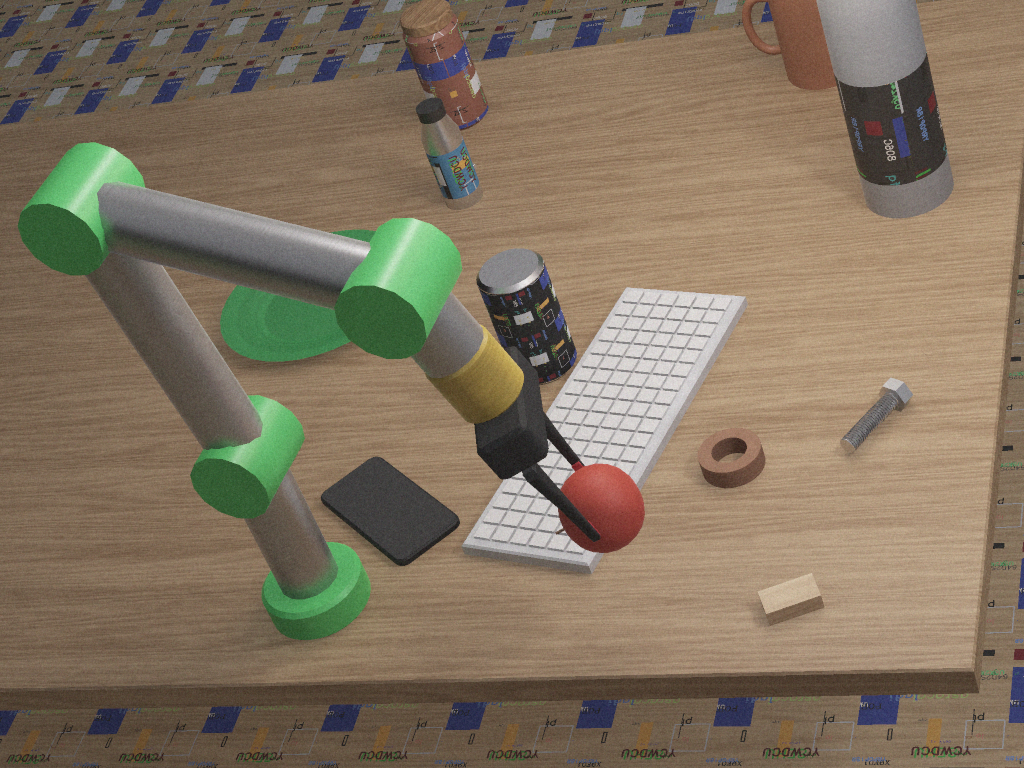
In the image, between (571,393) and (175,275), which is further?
(175,275)

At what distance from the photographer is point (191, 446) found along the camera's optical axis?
7.089 ft

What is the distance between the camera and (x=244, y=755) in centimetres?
273.0

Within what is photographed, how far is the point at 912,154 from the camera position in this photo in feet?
6.72

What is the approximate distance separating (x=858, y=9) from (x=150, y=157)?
3.335 ft

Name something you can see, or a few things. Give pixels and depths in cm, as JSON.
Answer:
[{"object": "block", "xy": [791, 599], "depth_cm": 173.9}, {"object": "bolt", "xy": [877, 413], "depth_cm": 187.0}]

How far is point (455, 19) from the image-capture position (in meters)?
2.40

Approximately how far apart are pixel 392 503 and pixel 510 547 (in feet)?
0.50

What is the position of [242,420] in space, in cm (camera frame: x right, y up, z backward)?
(-22.1, -3.0, -177.1)

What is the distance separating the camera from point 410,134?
249.0 cm

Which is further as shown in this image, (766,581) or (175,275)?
(175,275)

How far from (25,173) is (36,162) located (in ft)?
0.07

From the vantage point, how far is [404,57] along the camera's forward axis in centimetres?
396.8

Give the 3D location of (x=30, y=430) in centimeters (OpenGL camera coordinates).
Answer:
(-50.6, -4.9, -226.6)

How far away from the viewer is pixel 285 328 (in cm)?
226.1

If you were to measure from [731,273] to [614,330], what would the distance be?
0.14 meters

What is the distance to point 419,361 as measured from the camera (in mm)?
1593

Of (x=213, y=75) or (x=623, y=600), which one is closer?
(x=623, y=600)
